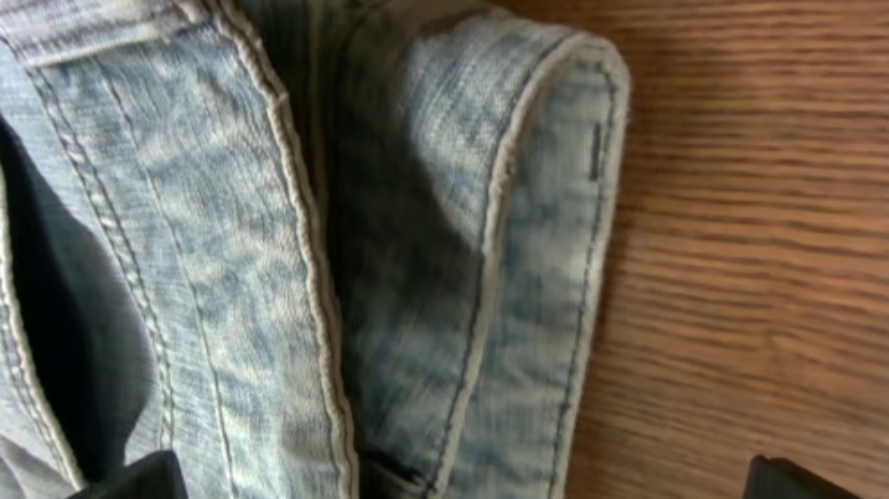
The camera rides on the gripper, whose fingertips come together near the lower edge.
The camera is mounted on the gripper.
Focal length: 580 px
1. Along the gripper frame's vertical axis, how far is the denim near [250, 146] from where the gripper points?
[A] up 5.1 centimeters [B] down 5.1 centimeters
A
2. What's the move from fingertips to the waistband near [110, 0], per gripper axis?
[A] left 5.4 centimeters, then up 7.2 centimeters, then forward 2.1 centimeters [B] right 5.4 centimeters, then up 7.2 centimeters, then forward 2.1 centimeters [C] right 5.4 centimeters, then down 7.2 centimeters, then forward 2.1 centimeters [D] left 5.4 centimeters, then down 7.2 centimeters, then forward 2.1 centimeters
A
3. How far ahead of the fingertips, along the approach axis, is the denim near [250, 146] (centimetres)?
2.0 centimeters
4. Where's the denim near [250, 146] relative to the claw, left or right?
[A] right [B] left
B
